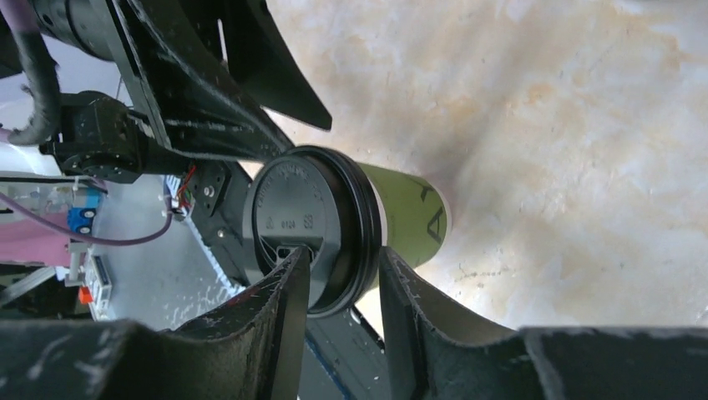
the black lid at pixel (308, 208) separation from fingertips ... 29 millimetres
